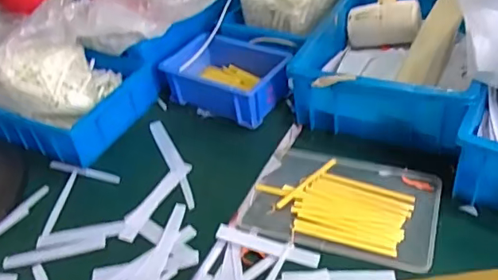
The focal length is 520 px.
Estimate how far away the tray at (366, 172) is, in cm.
52.0
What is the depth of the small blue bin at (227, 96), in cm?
65.3
